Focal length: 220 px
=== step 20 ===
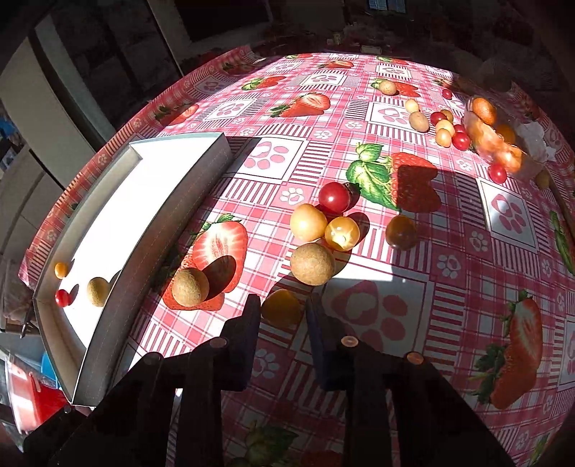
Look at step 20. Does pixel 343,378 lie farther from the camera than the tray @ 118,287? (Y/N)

N

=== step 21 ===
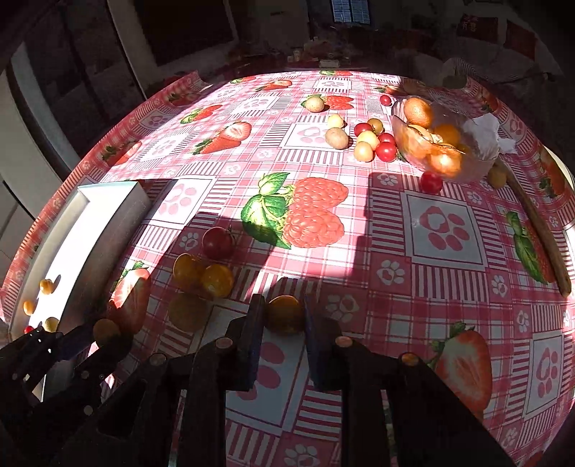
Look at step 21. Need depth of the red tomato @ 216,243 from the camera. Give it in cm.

14.4 cm

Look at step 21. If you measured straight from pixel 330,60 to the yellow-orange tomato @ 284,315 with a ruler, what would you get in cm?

176.4 cm

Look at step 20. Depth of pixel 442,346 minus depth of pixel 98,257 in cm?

-9.5 cm

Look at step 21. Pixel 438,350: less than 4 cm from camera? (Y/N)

N

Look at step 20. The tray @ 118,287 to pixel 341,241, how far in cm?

15.5 cm

